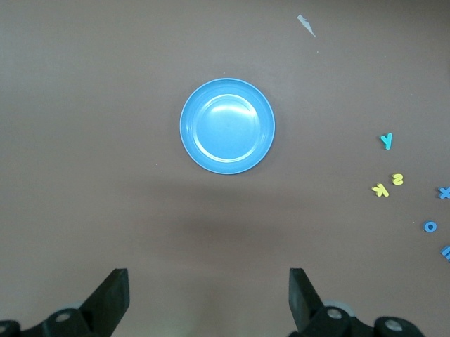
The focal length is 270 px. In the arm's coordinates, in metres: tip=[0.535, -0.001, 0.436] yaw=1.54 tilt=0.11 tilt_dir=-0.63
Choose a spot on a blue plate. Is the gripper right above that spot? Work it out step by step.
Blue plate: at (227, 121)
Where the gripper would land: (235, 164)
Error right in the image ≈ -0.016 m
Error up in the image ≈ 0.091 m
Image right, in the arm's axes = (cos(yaw), sin(yaw)) = (cos(1.54), sin(1.54)) = (0.031, 1.000)
Image up, in the arm's axes = (-sin(yaw), cos(yaw)) = (-1.000, 0.031)
Move = error right × image right + error up × image up = -0.016 × (0.031, 1.000) + 0.091 × (-1.000, 0.031) = (-0.091, -0.013) m
Goal = tip + move = (0.535, -0.001) + (-0.091, -0.013) = (0.444, -0.014) m
Length of the move = √((-0.091)² + (-0.013)²) = 0.092 m
Lined up (within 0.02 m)? 0.092 ≥ 0.02, so no
